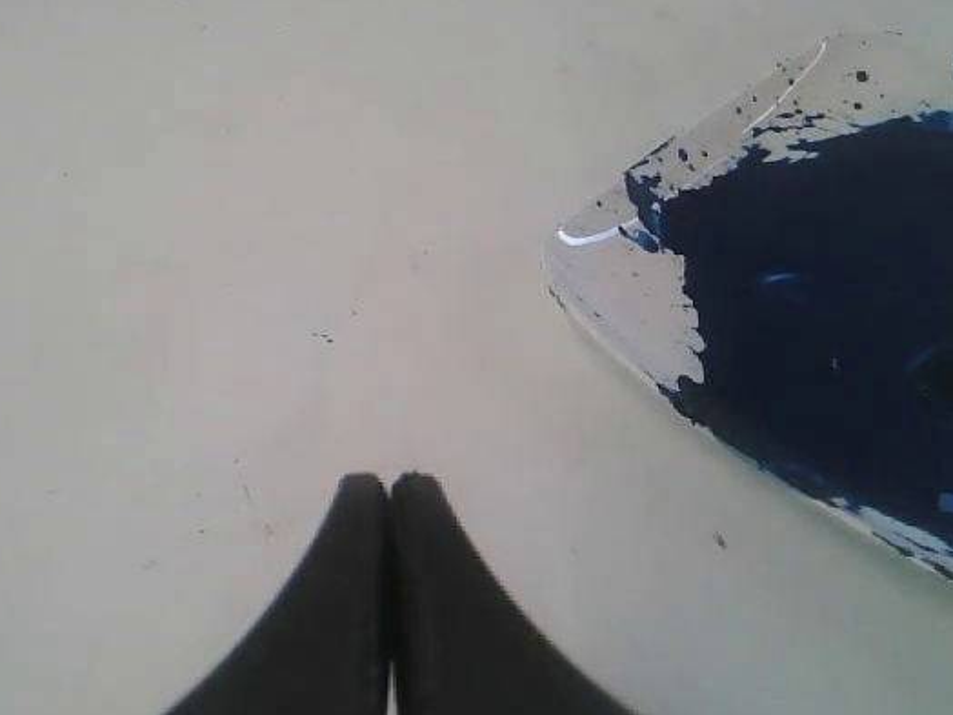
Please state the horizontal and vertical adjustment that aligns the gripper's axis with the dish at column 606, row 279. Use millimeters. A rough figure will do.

It's 77 millimetres right and 29 millimetres down.

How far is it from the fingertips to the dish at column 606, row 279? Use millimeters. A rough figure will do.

That's about 208 millimetres.

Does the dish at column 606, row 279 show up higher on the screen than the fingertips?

Yes.

